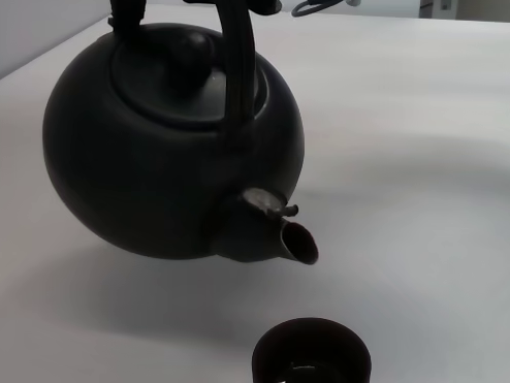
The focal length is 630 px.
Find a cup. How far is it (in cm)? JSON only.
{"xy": [312, 369], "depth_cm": 29.9}
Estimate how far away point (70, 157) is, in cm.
28.0
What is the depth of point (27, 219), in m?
0.42
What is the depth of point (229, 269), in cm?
37.5
